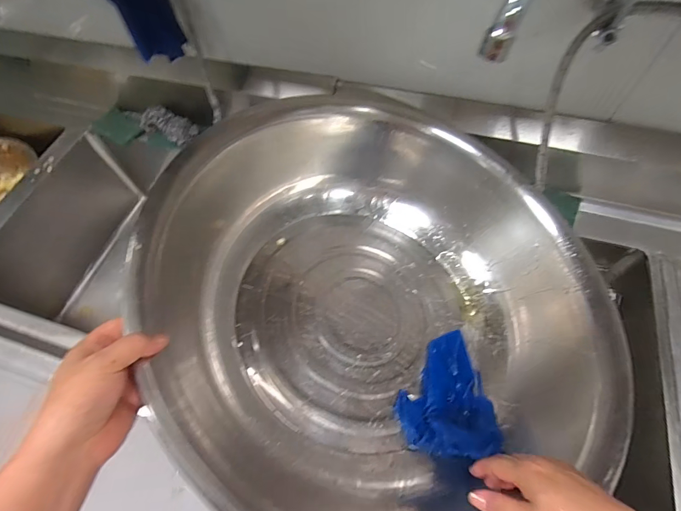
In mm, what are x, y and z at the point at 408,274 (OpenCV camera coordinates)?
(119, 34, 631)

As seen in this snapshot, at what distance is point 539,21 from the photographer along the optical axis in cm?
50.9

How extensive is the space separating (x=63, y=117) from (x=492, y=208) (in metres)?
0.978

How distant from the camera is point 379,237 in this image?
0.667m

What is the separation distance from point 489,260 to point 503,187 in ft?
0.412

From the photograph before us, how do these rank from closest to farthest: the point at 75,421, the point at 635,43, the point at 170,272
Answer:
the point at 75,421, the point at 170,272, the point at 635,43

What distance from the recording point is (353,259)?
61.9cm

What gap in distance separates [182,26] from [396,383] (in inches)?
26.00

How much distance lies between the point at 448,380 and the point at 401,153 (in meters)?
0.384

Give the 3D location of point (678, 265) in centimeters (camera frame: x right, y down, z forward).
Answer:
(55.3, 1.6, 58.7)

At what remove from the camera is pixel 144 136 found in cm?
80.9

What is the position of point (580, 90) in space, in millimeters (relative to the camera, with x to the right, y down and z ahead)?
(386, -264, 576)

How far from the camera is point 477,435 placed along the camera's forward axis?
450 mm

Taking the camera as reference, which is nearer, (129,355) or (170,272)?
(129,355)

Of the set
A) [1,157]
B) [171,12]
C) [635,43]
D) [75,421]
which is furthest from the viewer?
[1,157]

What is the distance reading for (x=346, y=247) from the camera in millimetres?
627

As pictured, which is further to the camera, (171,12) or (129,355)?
(171,12)

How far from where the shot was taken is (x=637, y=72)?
510 mm

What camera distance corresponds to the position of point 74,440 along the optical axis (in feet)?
0.795

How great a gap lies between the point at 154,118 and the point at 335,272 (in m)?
0.547

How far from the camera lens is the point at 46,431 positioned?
0.237 m

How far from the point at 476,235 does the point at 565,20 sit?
0.331m
